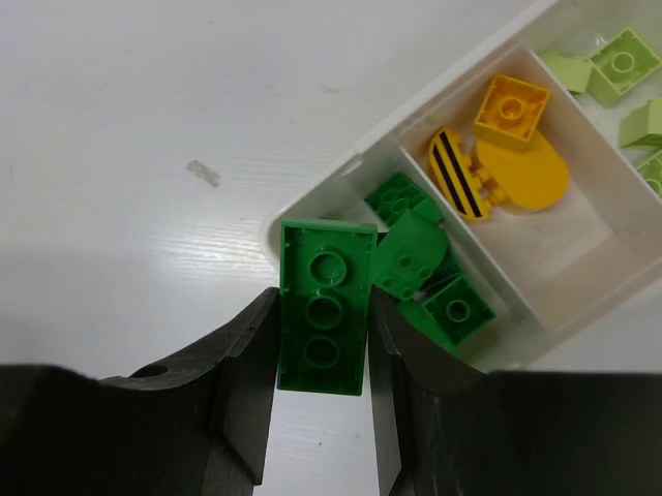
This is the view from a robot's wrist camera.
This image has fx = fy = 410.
- more remote of the green lego seen at column 325, row 253 and the yellow lego seen at column 513, row 105: the yellow lego
- the yellow lego seen at column 513, row 105 aperture needed: 3.2 centimetres
- the green brick seen at column 642, row 126 depth (from camera): 24.3 centimetres
- real distance the green brick seen at column 642, row 126 to the green lego seen at column 325, row 253: 23.0 centimetres
